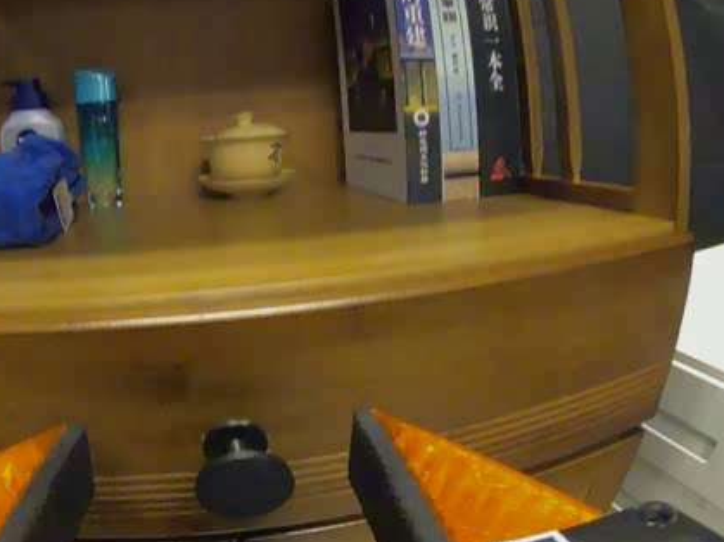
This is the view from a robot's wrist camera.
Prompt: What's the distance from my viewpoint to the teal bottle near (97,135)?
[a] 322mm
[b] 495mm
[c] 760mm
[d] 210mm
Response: [b]

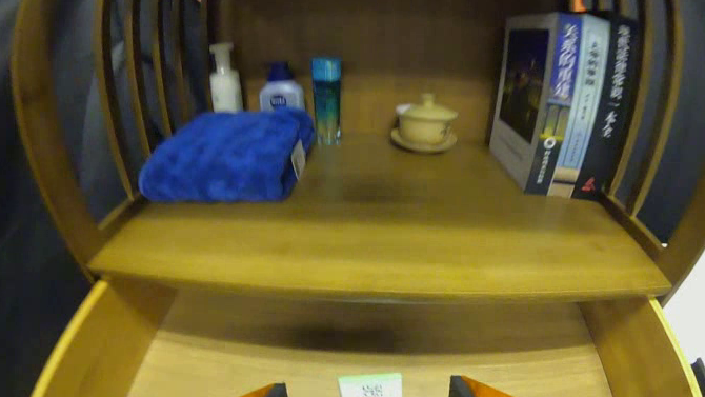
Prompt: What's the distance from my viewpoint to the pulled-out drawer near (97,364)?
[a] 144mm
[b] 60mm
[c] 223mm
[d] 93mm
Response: [c]

